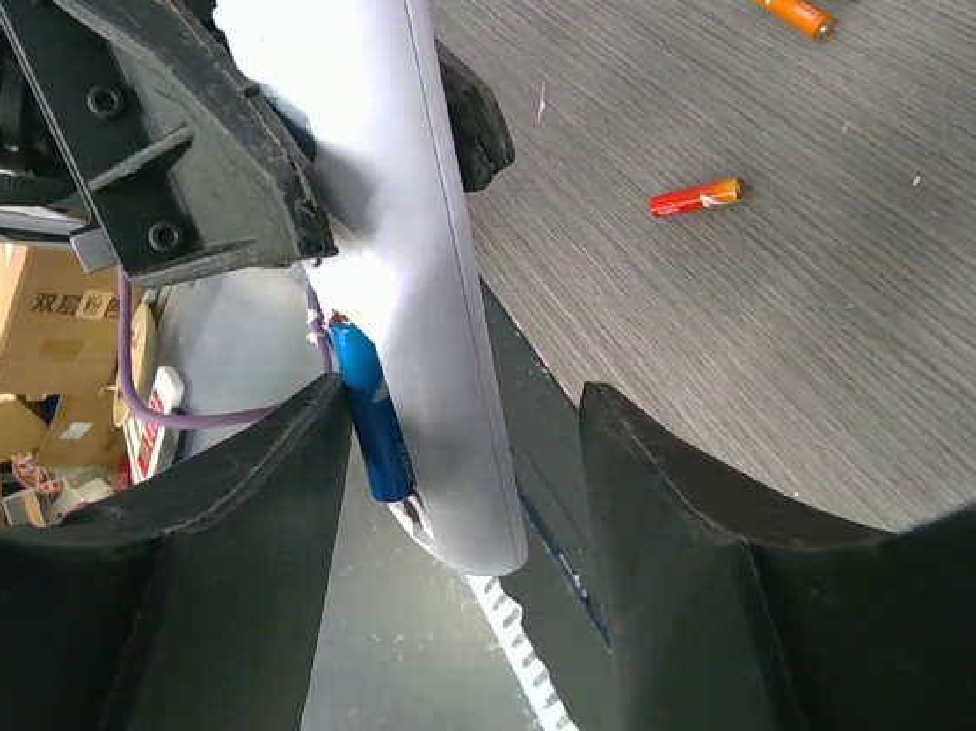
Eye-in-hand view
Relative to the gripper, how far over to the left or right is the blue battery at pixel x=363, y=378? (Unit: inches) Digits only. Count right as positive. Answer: -0.7
